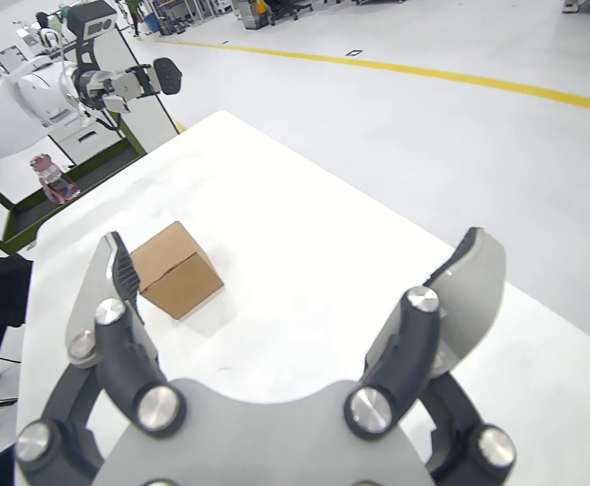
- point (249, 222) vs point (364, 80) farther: Point (364, 80)
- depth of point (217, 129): 690 mm
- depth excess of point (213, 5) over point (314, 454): 3842 mm
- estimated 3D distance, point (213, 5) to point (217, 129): 4834 mm
